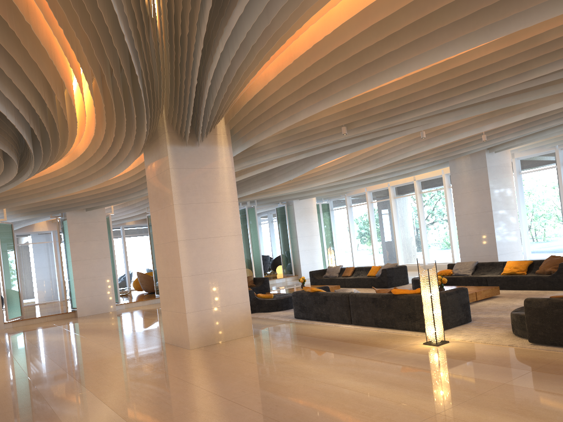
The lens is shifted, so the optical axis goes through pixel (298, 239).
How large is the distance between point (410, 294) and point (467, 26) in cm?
402

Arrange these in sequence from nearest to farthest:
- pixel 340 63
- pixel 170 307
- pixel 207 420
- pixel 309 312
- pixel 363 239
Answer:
pixel 207 420, pixel 340 63, pixel 170 307, pixel 309 312, pixel 363 239

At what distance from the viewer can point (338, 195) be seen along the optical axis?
22459 millimetres

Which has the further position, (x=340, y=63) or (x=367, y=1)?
(x=340, y=63)

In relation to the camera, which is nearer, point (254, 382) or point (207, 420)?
point (207, 420)

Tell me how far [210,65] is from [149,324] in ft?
28.1

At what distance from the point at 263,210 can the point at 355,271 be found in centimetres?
1094

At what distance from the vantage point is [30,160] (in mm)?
8895

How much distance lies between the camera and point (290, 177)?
1445cm

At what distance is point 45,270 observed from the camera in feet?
74.1

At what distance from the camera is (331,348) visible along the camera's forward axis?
282 inches

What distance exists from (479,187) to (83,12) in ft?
38.8

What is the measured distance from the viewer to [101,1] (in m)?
3.91

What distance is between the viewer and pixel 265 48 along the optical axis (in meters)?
5.69

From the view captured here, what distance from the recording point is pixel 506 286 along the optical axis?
35.8 feet

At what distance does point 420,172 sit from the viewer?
54.8ft

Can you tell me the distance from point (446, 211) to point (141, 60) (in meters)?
14.6

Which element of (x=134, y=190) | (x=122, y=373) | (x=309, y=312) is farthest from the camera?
(x=134, y=190)

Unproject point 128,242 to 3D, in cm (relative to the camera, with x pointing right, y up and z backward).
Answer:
(-866, -15, -2484)

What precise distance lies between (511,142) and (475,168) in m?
1.41

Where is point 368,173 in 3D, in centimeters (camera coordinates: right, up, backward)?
(231, 215, -1605)

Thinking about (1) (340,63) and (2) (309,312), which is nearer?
(1) (340,63)

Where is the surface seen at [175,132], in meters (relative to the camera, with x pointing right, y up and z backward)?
(-2.13, 1.86, -8.46)
